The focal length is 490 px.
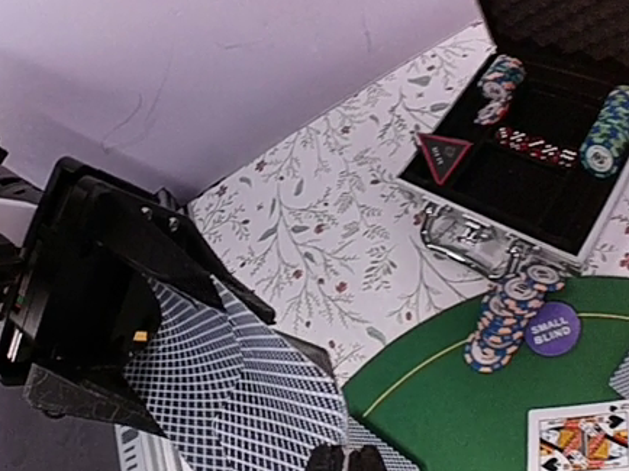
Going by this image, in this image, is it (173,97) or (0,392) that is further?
(0,392)

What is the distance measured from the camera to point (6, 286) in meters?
0.14

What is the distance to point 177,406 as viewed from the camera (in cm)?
16.1

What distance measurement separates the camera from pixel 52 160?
0.63m

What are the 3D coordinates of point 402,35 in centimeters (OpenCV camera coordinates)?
(12.4, -28.6, 66.1)

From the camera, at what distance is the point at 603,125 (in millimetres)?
389

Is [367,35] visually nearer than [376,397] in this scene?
No

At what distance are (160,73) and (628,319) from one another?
0.59 meters

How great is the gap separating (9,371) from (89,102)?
507mm

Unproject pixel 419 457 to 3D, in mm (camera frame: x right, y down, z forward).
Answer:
(82, 178, 363)

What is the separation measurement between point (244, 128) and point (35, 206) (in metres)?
0.53

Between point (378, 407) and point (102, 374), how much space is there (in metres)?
0.28

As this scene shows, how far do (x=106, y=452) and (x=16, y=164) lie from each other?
1.344ft

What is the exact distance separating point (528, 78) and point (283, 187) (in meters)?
0.32

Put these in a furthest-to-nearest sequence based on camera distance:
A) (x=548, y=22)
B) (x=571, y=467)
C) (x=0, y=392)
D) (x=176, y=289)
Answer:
(x=0, y=392), (x=548, y=22), (x=571, y=467), (x=176, y=289)

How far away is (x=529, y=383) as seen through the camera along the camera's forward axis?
1.156 feet

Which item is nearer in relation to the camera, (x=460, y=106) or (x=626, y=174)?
(x=626, y=174)

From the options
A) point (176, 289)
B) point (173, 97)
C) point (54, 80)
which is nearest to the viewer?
point (176, 289)

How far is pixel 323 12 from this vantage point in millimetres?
607

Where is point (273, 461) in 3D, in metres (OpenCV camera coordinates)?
(-0.012, 0.064, 0.130)

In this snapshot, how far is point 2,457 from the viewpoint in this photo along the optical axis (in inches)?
23.48

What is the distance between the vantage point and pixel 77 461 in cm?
52.5

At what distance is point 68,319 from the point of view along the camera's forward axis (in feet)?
0.60
